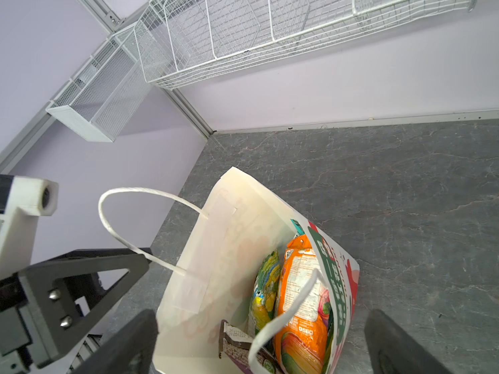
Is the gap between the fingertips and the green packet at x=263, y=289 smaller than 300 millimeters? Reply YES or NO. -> YES
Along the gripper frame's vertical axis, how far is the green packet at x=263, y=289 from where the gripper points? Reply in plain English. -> The gripper's vertical error to the green packet at x=263, y=289, expressed in its own frame, is 16.1 centimeters down.
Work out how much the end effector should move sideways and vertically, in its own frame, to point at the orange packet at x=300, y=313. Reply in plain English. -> The in-plane displacement from the gripper axis to the orange packet at x=300, y=313 amounts to 4.5 centimeters right and 12.8 centimeters down.
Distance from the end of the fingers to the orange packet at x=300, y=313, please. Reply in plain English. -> Distance from the claw tips to the orange packet at x=300, y=313 is estimated at 16.8 centimeters.
